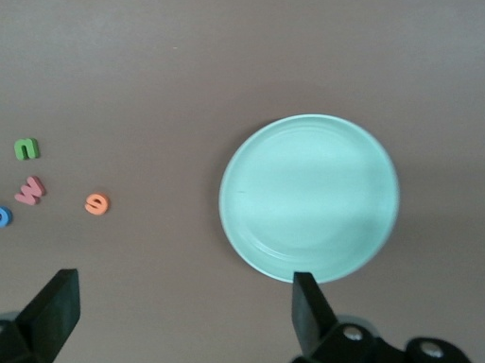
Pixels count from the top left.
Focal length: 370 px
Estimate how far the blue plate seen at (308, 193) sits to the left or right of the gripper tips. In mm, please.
right by 126

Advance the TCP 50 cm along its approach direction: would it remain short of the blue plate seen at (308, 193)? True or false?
False.

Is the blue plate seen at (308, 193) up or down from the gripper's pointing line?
down

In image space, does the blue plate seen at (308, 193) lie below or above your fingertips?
Above.

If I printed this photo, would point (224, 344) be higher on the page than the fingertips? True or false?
False.

